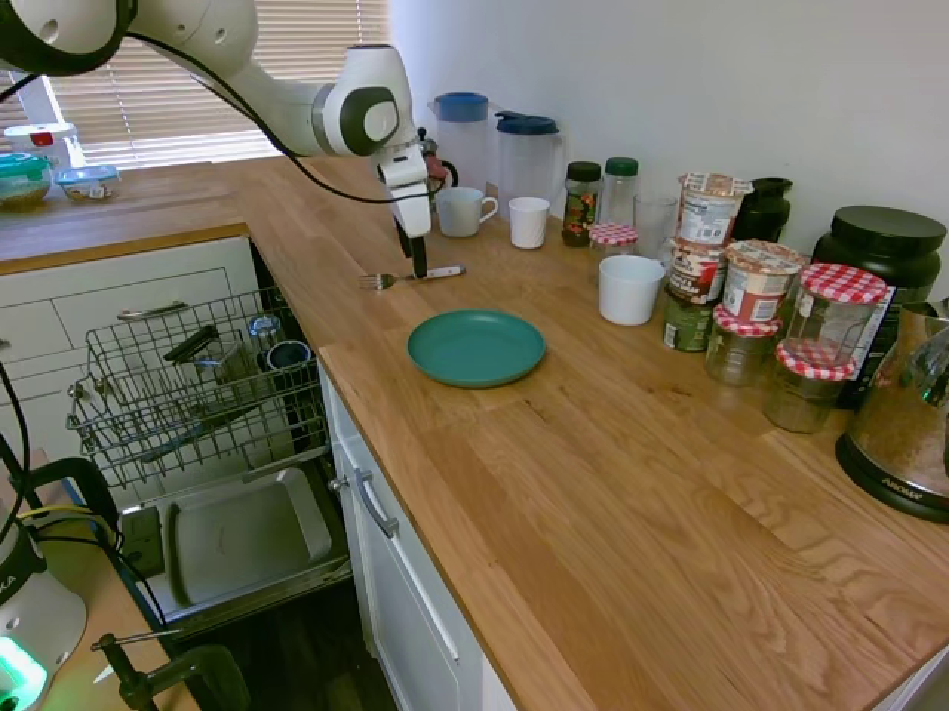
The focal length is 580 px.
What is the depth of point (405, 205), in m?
0.842
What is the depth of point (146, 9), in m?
0.505
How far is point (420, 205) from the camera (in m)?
0.848
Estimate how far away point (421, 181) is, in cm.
84.9
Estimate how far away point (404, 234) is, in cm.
101.2
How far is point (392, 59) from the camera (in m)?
0.791
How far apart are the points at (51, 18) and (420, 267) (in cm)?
60.1
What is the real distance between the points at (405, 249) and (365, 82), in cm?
31.8
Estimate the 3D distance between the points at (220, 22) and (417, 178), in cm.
33.4
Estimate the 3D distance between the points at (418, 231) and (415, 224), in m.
0.013
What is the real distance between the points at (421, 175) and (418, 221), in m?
0.066
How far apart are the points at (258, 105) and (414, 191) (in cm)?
23.0
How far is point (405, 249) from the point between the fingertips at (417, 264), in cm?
4.4
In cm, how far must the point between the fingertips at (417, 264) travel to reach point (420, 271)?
5.0
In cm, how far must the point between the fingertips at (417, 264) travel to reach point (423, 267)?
5.3
